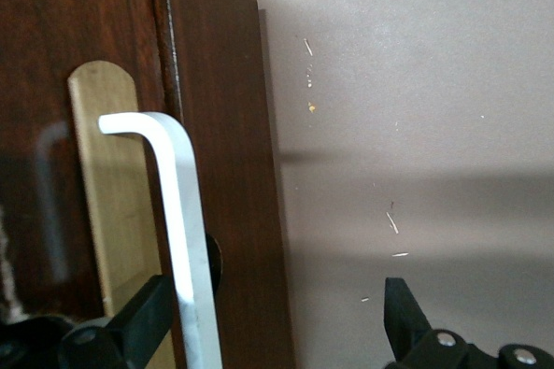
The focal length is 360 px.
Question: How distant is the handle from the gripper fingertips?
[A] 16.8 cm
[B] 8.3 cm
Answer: B

